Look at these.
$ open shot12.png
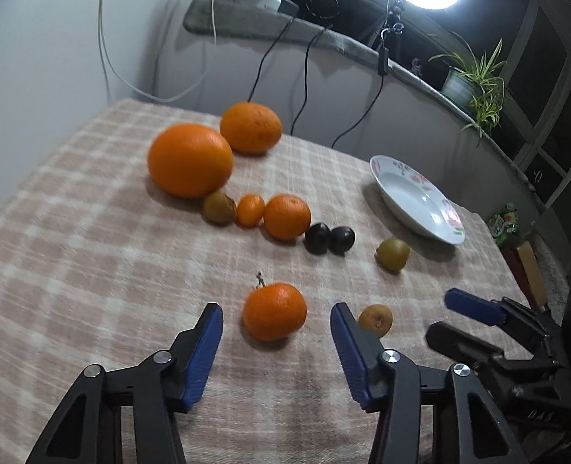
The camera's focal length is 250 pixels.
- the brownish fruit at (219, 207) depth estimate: 19 cm.
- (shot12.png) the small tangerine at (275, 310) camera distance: 13 cm.
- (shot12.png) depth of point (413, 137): 55 cm.
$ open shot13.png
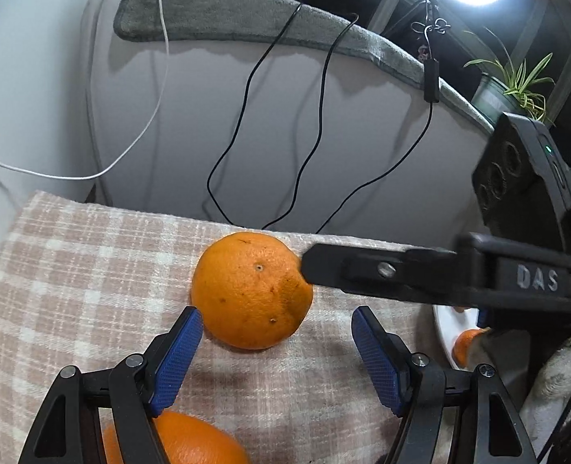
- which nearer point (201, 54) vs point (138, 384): Point (138, 384).
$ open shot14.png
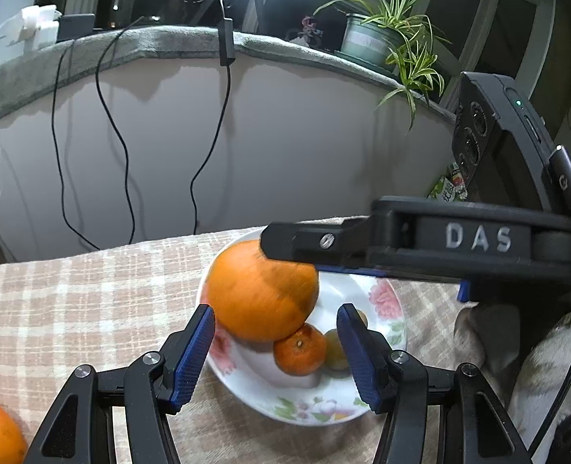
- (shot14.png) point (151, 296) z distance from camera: 18 cm.
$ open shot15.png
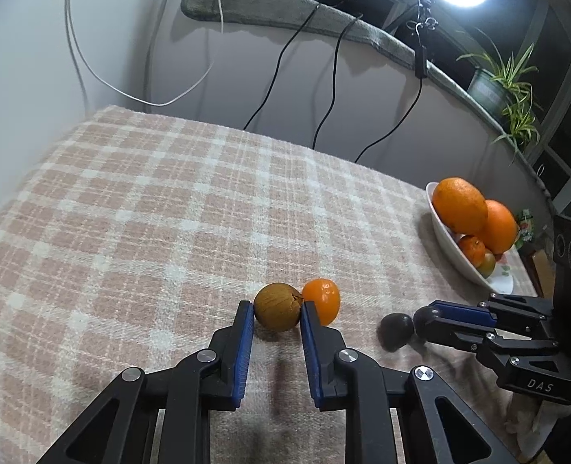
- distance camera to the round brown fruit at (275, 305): 11 cm.
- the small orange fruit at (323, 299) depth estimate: 13 cm.
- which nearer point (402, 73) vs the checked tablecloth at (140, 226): The checked tablecloth at (140, 226).
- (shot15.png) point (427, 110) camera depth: 41 cm.
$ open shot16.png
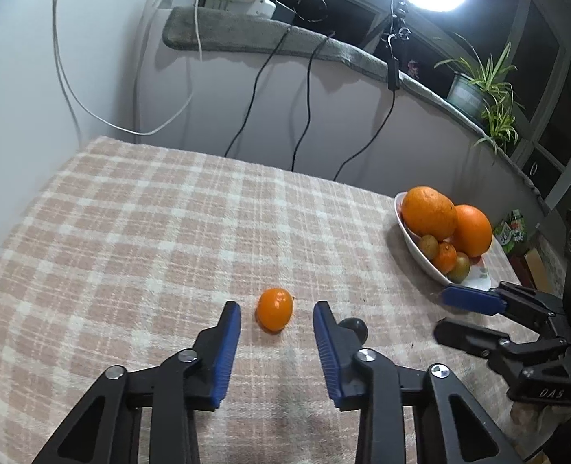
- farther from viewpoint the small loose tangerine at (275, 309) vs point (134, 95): Point (134, 95).
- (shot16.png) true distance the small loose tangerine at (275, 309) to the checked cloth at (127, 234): 13 cm.
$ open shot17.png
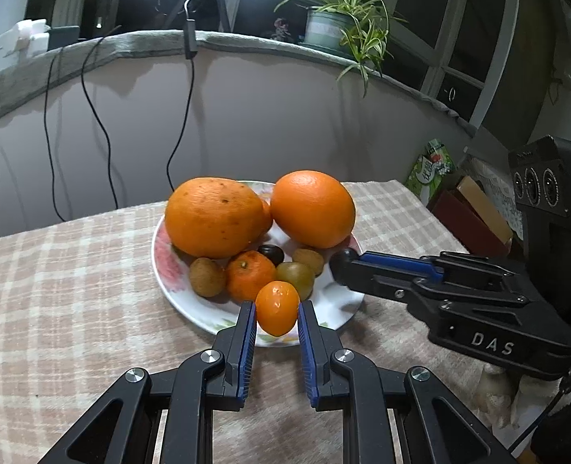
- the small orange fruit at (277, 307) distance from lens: 12 cm.
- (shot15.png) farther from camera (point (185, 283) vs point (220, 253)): Point (220, 253).
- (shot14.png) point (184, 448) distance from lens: 11 cm.
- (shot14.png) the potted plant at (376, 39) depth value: 36 cm.
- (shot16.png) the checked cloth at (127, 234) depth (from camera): 17 cm.
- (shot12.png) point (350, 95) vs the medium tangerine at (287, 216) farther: Point (350, 95).
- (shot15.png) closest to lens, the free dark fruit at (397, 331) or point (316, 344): Point (316, 344).
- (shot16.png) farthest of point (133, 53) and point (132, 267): Point (133, 53).
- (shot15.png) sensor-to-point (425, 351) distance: 15 cm.
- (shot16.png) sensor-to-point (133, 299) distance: 14 cm.
